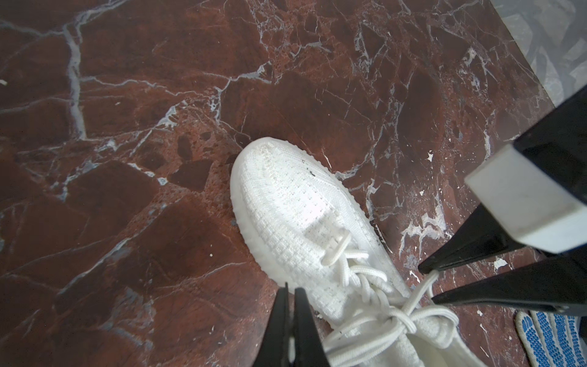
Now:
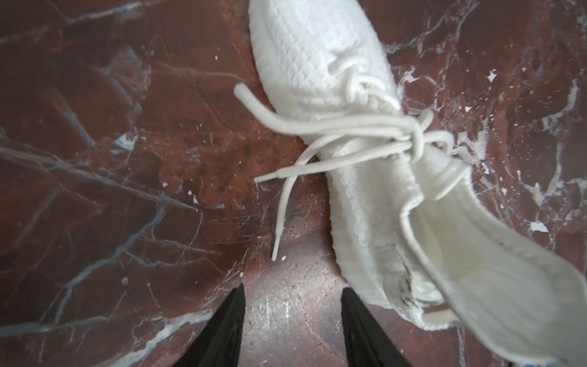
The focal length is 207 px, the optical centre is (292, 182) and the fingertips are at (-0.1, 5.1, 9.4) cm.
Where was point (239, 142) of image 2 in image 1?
[251, 325]
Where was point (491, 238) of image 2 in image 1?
out of view
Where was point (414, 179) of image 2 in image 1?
[417, 357]
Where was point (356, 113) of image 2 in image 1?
[354, 304]
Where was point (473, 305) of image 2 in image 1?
out of view
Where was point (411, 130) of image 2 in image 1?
[405, 320]
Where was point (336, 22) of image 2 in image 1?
[311, 197]
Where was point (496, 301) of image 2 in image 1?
out of view
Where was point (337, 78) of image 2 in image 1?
[330, 268]
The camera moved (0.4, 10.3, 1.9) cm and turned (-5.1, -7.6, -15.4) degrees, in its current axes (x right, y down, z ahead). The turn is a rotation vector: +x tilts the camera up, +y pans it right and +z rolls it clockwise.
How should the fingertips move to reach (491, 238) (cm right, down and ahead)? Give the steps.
Same point in image 1: out of view, so can't triangulate
Depth ≈ 9.6 cm
Right of the camera ≈ 9.3 cm
Down from the camera ≈ 2.4 cm
From the fingertips = (right, down, depth) − fingertips = (9.3, 2.4, 9.6) − (-0.1, 5.1, 9.4) = (9.4, -2.7, 0.2) cm
Is that point where the fingertips would close? no
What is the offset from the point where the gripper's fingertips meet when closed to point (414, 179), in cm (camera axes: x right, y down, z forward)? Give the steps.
Same point in image 1: (417, 357)
Lens distortion: small
Without the rotation = (417, 357) rotated by (5.1, 7.6, 15.4) degrees = (395, 368)
Shift in y = 368 − 179 = 189 px
Pixels from centre = 368 − 182 = 186 px
Depth = (focal length × move down − pixels from centre × move ahead) ÷ shift = (207 × 10.3 − 186 × 1.9) ÷ 189 = (2132.1 − 353.4) ÷ 189 = 1778.7 ÷ 189 = 9.4 cm
Right of the camera = (x − centre x) × depth ÷ focal length = (414 − 292) × 9.4 ÷ 207 = 5.5 cm
Down from the camera = (y − centre y) × depth ÷ focal length = (179 − 182) × 9.4 ÷ 207 = -0.1 cm
From the fingertips = (right, down, depth) − fingertips = (5.5, -0.1, 9.4) − (-0.1, 5.1, 9.4) = (5.6, -5.2, 0.0) cm
Is that point where the fingertips would close? no
